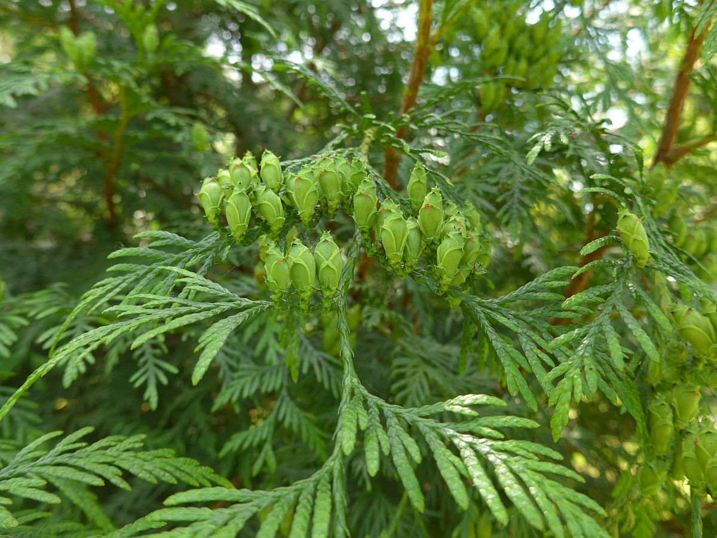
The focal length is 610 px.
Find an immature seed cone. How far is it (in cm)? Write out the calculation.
Position in the image: (328, 266)
Edges: (327, 232), (329, 307)
Size in pixels = sqrt((329 - 327)^2 + (307 - 232)^2) = 75 px
Real size: about 1.3 cm
Distance = focal length * real size / size in pixels = 610 * 1.3 / 75 = 10.6 cm
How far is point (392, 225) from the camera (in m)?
0.104
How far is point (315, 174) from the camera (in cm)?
11.1
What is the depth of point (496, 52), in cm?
15.1
